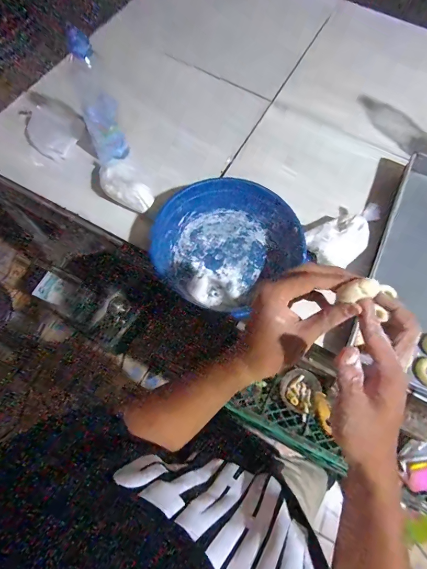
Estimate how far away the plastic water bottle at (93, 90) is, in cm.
57.0
